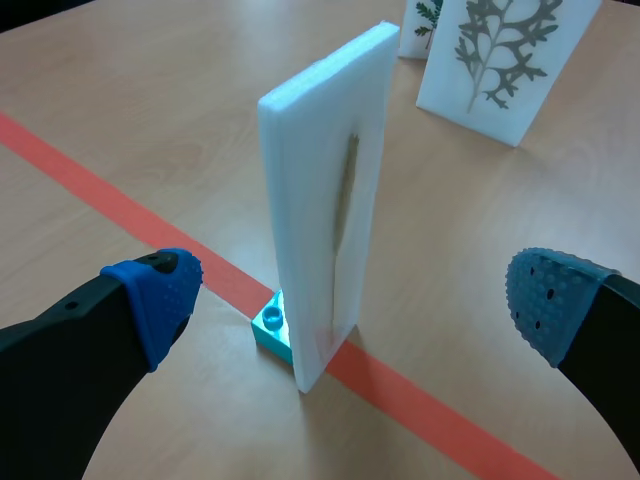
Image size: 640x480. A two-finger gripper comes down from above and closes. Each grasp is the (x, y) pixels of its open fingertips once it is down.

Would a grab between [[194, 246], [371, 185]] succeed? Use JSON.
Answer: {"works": false, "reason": "slips"}

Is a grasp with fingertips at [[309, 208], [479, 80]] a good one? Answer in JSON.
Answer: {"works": false, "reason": "finger_hits_object"}

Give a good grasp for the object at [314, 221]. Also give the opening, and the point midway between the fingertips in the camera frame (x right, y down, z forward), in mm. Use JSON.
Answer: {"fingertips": [[204, 264], [424, 105]], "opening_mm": 88, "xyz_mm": [3, -22, 107]}

